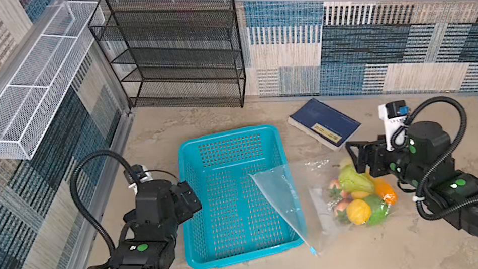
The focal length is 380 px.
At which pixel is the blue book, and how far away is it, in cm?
(324, 123), 114.4 cm
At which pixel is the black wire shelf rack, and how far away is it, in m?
(165, 50), 1.118 m
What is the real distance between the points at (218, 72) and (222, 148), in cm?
28.0
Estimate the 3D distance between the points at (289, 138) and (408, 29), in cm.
46.0
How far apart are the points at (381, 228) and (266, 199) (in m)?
0.315
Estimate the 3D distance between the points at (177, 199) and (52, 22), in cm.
50.4
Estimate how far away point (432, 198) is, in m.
0.611
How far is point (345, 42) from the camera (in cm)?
111.5
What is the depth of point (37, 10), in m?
0.859
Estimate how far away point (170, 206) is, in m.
0.654
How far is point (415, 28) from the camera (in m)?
1.083
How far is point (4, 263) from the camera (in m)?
0.747
